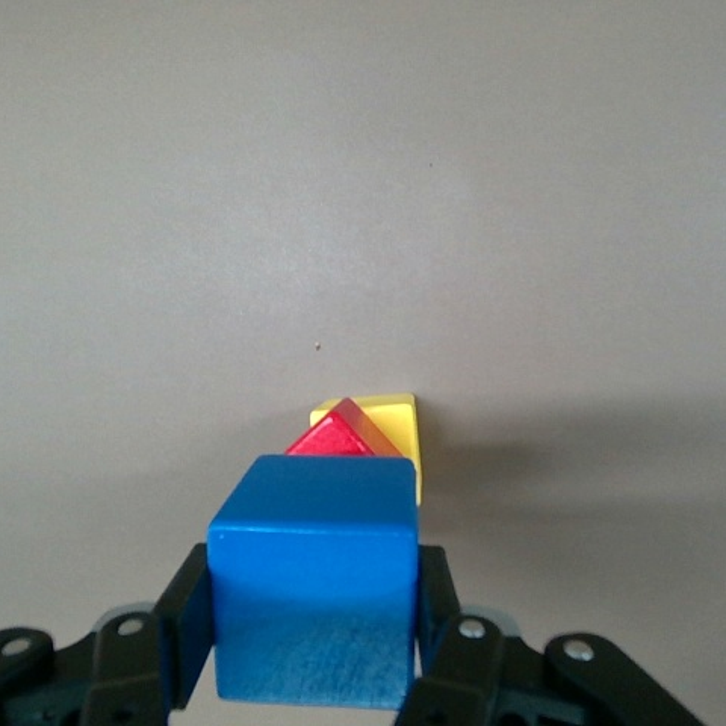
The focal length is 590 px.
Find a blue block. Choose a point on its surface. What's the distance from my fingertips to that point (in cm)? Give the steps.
Where the fingertips would meet: at (322, 578), depth ~ 16.4 cm
Blue block: at (315, 583), depth ~ 13.4 cm
Forward = object depth - fingertip depth = 13.4 - 16.4 = -3.0 cm
Right of the fingertips ~ 0.0 cm
Down from the fingertips ~ -1.0 cm
Total distance = sqrt(forward**2 + right**2 + down**2) = sqrt((-3.0)**2 + 0.0**2 + (-1.0)**2) = 3.2 cm
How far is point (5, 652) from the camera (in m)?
0.105
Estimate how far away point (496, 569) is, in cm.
32.1
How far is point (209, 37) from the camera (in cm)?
31.8
